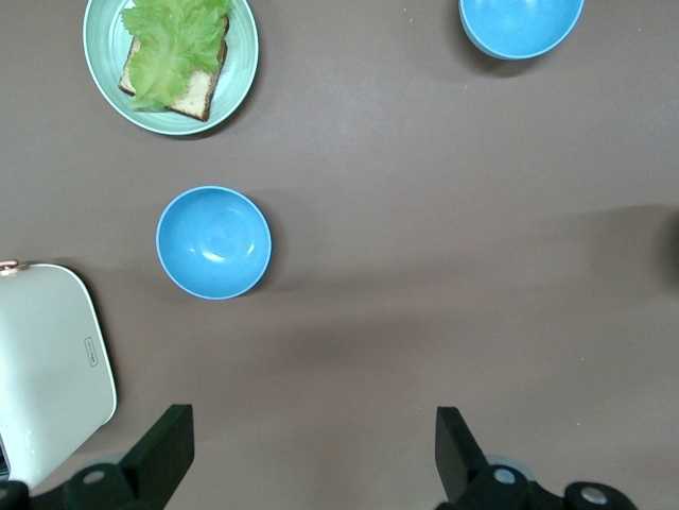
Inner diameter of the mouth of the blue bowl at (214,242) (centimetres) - 12 centimetres
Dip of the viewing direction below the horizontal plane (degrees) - 80°
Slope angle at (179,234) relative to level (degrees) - 47°
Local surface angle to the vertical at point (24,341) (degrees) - 3°
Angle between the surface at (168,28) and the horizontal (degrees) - 22°
